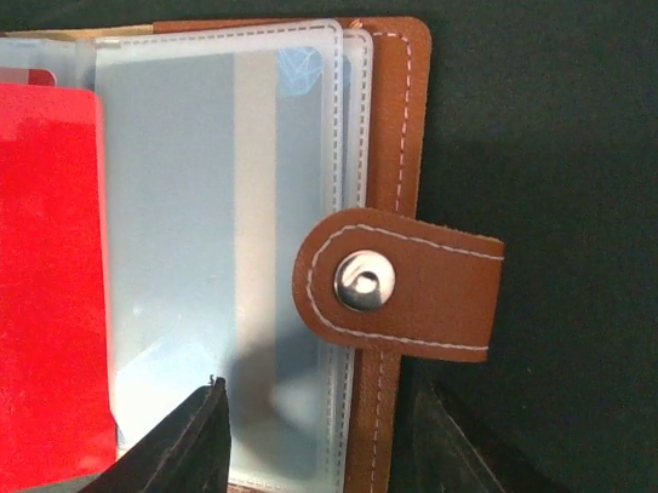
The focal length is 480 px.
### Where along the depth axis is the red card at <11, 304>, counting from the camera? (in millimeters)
~93 mm

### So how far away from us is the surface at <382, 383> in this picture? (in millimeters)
~96 mm

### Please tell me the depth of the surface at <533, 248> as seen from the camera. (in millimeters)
~90 mm

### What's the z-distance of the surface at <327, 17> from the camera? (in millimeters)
~96 mm

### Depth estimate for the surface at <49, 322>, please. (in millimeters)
~97 mm

